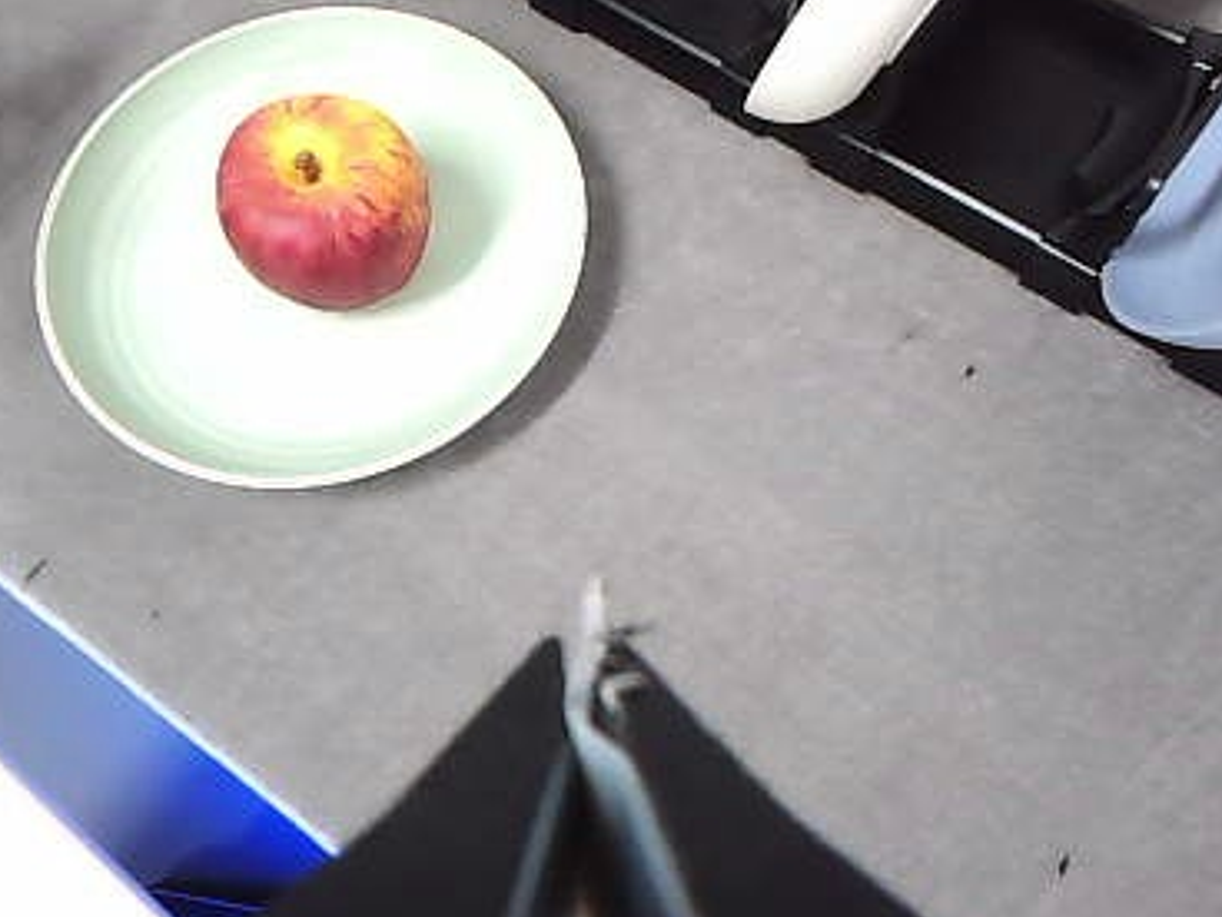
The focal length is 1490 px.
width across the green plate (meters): 0.20
